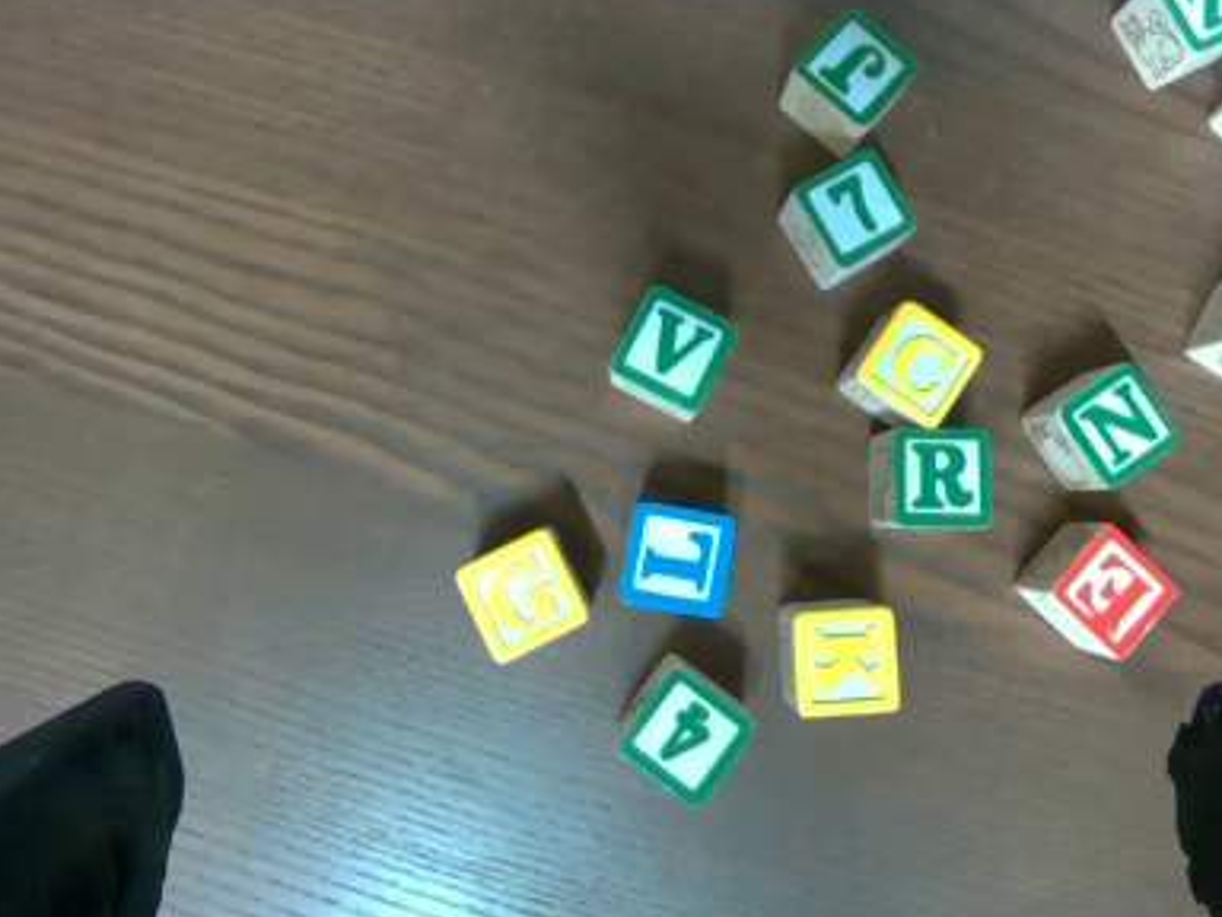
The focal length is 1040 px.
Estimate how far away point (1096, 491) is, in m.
0.34
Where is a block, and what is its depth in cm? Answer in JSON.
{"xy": [1096, 587], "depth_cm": 31.0}
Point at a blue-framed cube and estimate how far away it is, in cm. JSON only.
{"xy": [673, 581], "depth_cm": 30.3}
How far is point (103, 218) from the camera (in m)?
0.34
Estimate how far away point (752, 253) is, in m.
0.35
